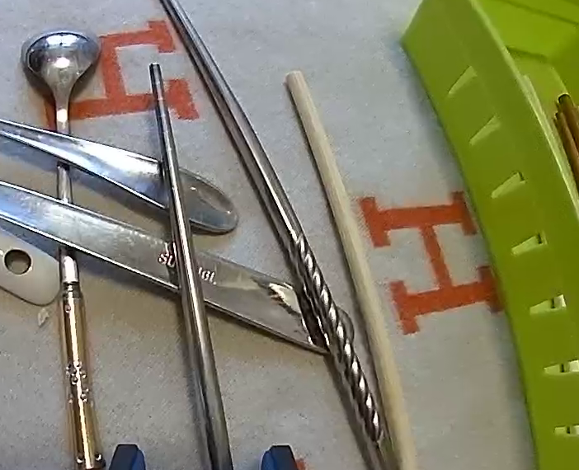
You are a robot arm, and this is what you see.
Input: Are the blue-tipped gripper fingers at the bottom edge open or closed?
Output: The gripper is open, with a gap between its two blue tips.
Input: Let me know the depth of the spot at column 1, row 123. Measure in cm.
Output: 12.6 centimetres.
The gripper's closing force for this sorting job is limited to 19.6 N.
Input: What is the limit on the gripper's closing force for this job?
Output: The closing force is limited to 19.6 N.
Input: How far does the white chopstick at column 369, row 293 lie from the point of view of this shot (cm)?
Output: 14.5 centimetres.
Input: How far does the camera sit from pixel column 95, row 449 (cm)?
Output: 10.7 centimetres.
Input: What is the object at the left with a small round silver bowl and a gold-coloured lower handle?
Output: A small spoon
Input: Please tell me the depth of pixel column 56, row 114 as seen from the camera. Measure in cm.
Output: 13.4 centimetres.
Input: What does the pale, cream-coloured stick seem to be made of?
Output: It seems to be made of wood or bamboo.
